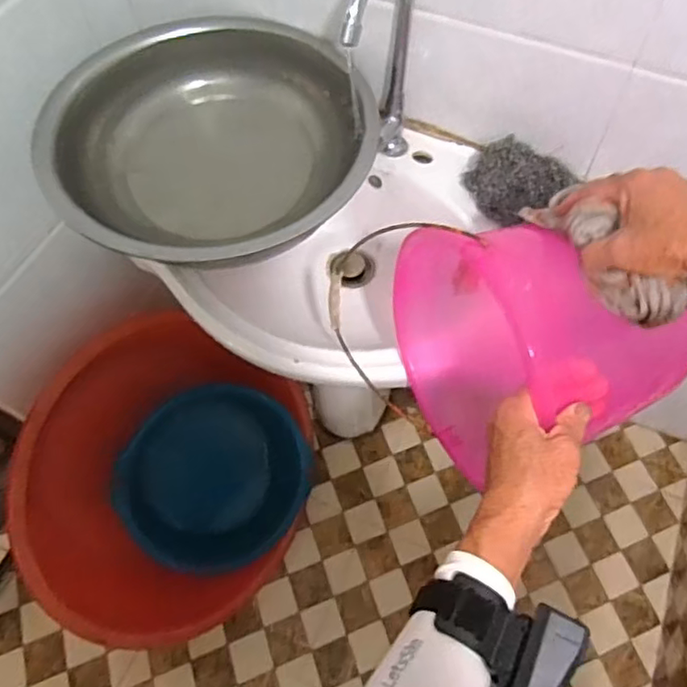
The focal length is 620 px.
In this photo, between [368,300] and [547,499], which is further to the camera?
[368,300]

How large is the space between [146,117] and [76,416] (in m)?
0.567

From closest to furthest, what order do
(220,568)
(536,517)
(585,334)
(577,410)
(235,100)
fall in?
1. (536,517)
2. (577,410)
3. (585,334)
4. (235,100)
5. (220,568)

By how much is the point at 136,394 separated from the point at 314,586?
1.641ft

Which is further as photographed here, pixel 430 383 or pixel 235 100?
pixel 235 100

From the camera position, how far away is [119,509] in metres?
1.115

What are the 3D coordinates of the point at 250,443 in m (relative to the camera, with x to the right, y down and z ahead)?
(-0.180, 0.192, 1.262)

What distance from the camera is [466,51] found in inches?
27.10

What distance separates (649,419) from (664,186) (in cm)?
104.3

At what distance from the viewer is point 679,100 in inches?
24.91

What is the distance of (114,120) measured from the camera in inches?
29.41

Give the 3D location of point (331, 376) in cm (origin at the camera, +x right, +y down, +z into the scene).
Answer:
(-1.2, 3.3, 67.4)

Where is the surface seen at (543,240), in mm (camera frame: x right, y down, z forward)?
(178, -92, 529)

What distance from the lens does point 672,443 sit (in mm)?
1280

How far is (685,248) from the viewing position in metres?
0.383

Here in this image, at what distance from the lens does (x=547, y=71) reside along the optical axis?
2.198ft

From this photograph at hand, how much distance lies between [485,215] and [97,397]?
753mm

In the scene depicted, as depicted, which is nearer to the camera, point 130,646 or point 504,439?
point 504,439

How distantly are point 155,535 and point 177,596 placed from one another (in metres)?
0.143

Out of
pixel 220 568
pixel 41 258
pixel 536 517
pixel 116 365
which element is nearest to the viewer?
pixel 536 517

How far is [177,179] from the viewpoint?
76.0 cm

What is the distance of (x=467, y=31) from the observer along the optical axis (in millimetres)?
668

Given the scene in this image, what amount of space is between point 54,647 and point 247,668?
36.8cm
